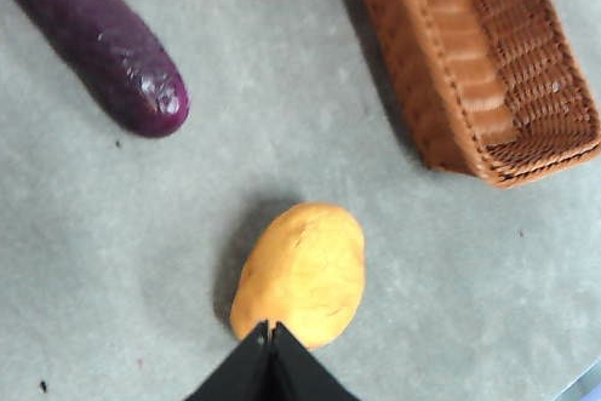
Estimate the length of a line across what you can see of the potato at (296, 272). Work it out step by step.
Physical size ≈ 6.3 cm
Endpoints: (242, 266), (365, 281)
Size in pixels = √((365 - 242)² + (281 - 266)²) = 124 px
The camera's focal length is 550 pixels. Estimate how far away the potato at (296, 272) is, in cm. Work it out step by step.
Depth = focal length × physical size / size in pixels = 550 × 6.3 / 124 = 27.9 cm
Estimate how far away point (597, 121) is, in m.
0.455
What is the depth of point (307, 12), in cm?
38.8
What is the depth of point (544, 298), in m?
0.459
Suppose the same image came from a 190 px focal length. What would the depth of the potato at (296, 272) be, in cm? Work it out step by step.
Depth = focal length × physical size / size in pixels = 190 × 6.3 / 124 = 9.7 cm
